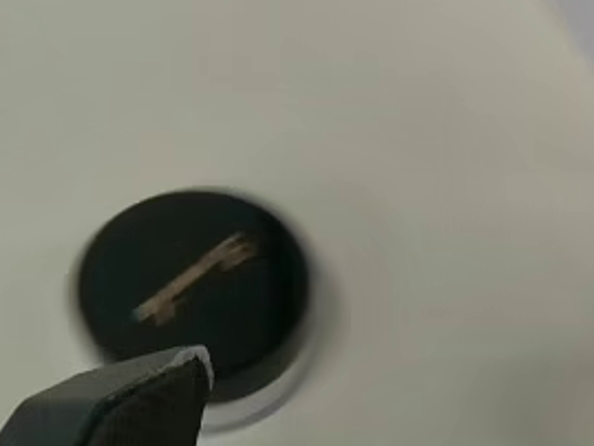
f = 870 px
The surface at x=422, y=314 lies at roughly 216 millimeters from the camera.
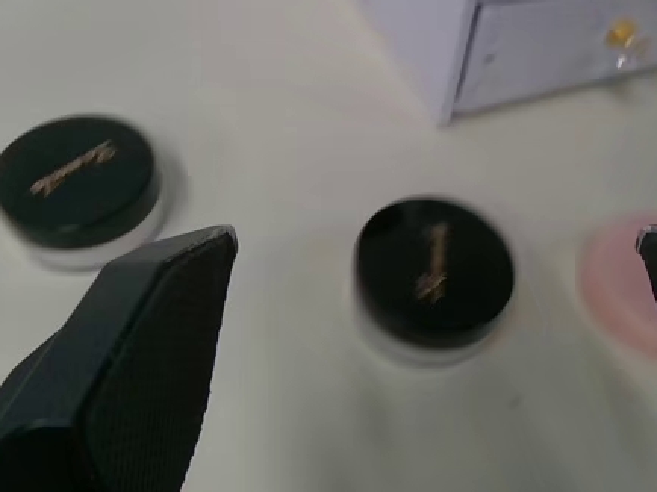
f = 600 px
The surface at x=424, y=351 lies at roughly 184 millimeters from the camera.
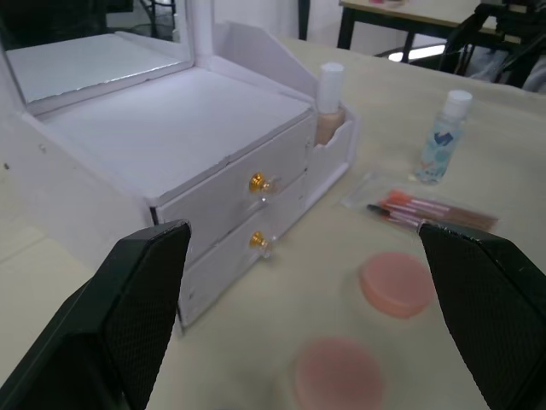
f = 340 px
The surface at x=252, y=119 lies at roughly 234 millimeters from the camera.
